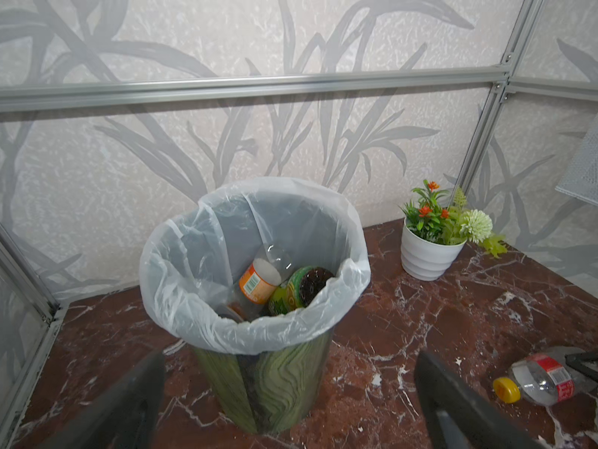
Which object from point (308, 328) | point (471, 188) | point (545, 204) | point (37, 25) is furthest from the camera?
point (471, 188)

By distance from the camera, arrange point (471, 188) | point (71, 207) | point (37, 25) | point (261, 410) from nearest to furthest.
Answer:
point (261, 410) < point (37, 25) < point (71, 207) < point (471, 188)

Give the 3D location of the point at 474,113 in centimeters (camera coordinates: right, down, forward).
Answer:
(50.8, -30.2, 75.2)

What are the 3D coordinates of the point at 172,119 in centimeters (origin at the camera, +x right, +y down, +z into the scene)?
(-24.6, -19.1, 47.7)

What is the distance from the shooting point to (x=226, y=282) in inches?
15.79

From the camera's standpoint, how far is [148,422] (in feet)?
0.273

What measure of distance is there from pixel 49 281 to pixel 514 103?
122.0 centimetres

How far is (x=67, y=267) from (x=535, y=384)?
883 mm

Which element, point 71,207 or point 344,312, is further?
point 71,207

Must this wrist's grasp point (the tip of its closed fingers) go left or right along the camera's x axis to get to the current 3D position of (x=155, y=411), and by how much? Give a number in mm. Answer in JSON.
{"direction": "left", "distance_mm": 46}

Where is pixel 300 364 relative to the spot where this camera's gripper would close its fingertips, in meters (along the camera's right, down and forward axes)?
(0.006, 0.090, 0.178)

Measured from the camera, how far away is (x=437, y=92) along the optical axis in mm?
671

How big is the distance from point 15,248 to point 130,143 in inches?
11.86

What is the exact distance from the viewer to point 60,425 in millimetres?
363

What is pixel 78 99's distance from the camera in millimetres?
388

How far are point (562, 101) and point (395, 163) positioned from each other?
1.235 feet

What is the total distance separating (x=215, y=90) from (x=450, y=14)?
1.826ft

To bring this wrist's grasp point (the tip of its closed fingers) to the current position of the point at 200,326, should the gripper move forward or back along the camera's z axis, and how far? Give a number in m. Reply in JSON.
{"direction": "forward", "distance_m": 0.110}

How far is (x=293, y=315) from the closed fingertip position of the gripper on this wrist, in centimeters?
12.4

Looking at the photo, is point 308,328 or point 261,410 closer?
point 308,328

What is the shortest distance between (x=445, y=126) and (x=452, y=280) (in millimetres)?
412

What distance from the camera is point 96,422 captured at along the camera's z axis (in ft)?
0.203

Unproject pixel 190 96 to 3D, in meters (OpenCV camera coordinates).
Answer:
(-0.194, -0.212, 0.435)

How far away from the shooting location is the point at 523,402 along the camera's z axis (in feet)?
1.355

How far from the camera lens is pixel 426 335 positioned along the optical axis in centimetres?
49.9

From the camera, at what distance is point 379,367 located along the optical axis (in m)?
0.447
